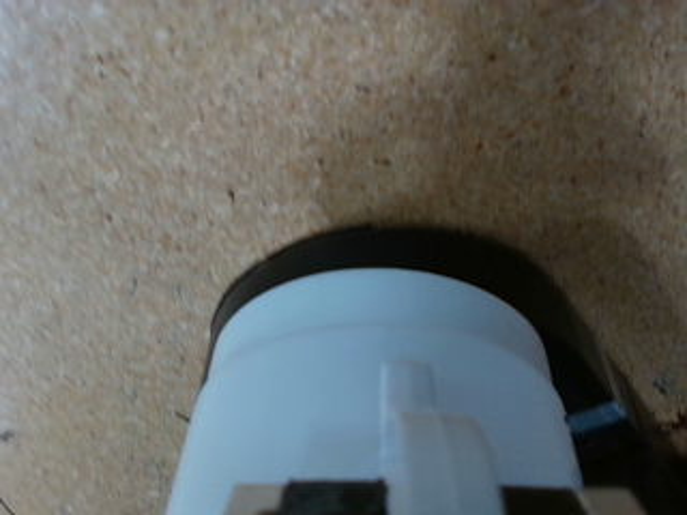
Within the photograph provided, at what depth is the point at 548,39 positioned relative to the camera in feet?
0.475

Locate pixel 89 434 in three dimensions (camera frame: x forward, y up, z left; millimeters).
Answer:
(254, -68, 102)

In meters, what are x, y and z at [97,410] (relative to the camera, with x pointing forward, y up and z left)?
(0.242, -0.057, 0.094)

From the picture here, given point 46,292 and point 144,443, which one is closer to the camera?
point 46,292

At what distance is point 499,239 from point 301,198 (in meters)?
0.057

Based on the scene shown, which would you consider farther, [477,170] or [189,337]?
[189,337]

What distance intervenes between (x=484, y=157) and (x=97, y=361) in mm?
145

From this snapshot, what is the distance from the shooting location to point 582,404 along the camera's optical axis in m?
0.188

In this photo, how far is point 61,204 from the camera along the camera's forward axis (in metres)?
0.176

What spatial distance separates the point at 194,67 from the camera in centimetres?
14.9

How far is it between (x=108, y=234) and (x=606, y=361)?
15.1 centimetres

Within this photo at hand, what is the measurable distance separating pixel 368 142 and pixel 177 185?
5.1 centimetres

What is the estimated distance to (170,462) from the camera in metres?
0.268

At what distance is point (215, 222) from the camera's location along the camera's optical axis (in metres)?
0.180

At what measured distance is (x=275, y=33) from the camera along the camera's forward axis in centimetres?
14.3

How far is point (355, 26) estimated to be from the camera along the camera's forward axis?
0.142 m

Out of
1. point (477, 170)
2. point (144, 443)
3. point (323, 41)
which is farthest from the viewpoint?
point (144, 443)

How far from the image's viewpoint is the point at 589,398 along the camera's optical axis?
185mm

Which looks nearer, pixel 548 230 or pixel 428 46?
pixel 428 46

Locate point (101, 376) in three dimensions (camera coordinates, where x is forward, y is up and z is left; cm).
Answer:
(22.8, -4.2, 8.7)

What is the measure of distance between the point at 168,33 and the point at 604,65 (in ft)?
0.318

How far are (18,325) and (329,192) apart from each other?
4.45 inches

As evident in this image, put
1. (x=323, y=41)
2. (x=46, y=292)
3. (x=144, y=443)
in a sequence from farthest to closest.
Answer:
1. (x=144, y=443)
2. (x=46, y=292)
3. (x=323, y=41)
